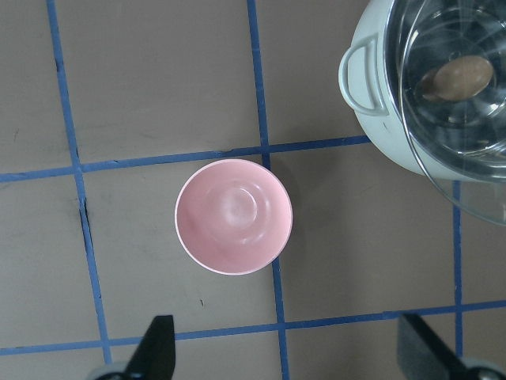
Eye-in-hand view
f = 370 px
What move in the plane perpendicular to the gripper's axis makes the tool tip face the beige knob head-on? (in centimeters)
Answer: right: 20.4 centimeters and up: 15.2 centimeters
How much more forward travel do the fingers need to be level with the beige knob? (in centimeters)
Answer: about 23.2 centimeters
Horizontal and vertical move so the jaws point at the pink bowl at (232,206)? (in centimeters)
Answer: left: 4.1 centimeters and up: 0.7 centimeters
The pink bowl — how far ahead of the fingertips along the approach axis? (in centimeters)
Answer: about 30.1 centimeters
